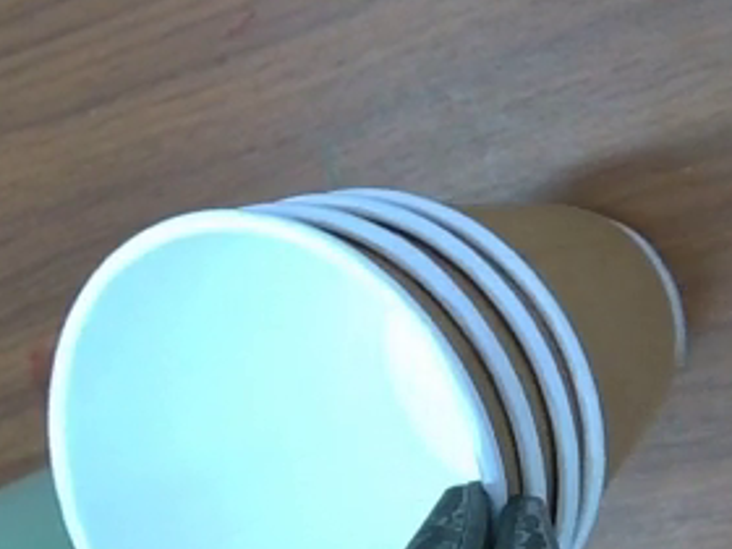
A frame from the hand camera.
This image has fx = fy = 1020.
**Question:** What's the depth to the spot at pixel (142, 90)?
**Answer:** Maybe 0.331 m.

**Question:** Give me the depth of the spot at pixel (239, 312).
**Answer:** The camera is 0.176 m from the spot at pixel (239, 312).

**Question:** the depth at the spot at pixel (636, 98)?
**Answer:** About 0.267 m.

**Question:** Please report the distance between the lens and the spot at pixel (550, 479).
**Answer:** It's 0.151 m away.

